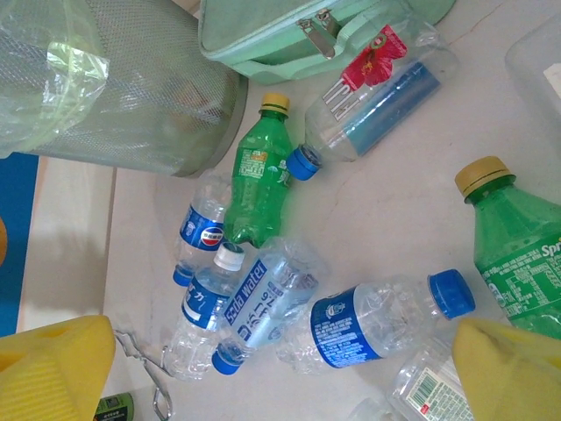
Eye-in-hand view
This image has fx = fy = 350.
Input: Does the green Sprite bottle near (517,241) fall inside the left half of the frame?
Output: no
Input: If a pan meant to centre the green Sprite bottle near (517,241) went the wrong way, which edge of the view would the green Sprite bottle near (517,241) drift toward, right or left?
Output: right
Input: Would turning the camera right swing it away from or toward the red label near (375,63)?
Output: toward
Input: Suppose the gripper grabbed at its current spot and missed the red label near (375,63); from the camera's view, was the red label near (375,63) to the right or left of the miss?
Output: right
